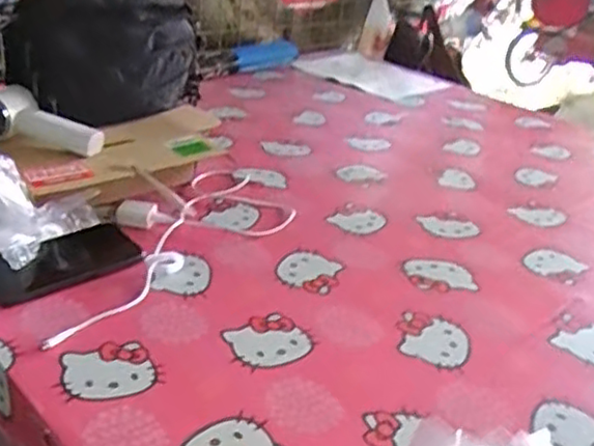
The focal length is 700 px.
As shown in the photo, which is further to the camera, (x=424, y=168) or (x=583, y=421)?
(x=424, y=168)

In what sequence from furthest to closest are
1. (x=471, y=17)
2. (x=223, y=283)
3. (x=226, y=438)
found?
(x=471, y=17)
(x=223, y=283)
(x=226, y=438)

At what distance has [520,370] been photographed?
26.48 inches

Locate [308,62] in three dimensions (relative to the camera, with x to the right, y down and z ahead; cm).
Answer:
(2.7, -38.1, 166.4)

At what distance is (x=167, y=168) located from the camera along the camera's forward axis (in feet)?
2.818

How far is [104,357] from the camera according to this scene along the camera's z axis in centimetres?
61.8

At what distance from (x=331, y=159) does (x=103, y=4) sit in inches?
16.38

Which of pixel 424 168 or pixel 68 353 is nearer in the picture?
pixel 68 353

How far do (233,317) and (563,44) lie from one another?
1980mm

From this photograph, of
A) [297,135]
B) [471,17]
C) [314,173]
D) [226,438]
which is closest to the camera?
[226,438]

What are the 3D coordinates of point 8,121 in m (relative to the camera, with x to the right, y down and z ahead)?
(-0.348, -0.122, 0.827)

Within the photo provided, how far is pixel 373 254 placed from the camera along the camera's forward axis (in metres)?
0.847

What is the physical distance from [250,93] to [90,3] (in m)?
0.536

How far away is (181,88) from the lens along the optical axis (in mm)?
988

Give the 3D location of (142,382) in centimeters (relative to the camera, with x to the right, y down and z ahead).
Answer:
(-13.3, 13.7, 59.6)

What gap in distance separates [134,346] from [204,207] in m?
0.297

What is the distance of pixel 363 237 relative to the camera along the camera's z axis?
0.887 meters

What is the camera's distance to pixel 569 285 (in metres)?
0.828

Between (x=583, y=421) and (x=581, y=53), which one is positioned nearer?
(x=583, y=421)

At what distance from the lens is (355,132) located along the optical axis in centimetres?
123.5

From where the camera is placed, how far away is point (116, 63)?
2.844 ft

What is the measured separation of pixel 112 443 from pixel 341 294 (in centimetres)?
30.7

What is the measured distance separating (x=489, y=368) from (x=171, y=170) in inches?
17.43
